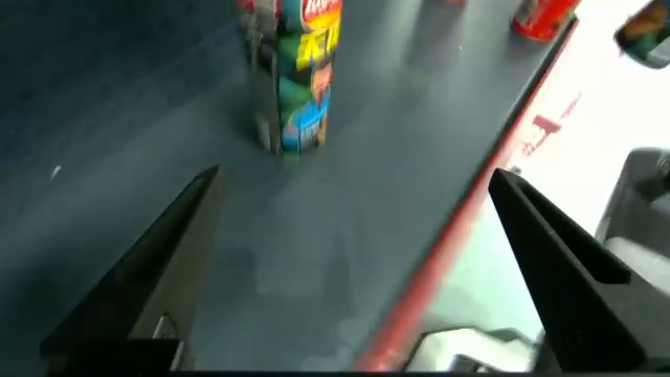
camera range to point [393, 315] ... 0.270 metres
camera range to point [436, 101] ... 0.398 metres
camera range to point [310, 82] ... 0.265 metres
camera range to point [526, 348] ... 0.974 metres
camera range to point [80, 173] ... 0.308 metres
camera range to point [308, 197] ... 0.319 metres
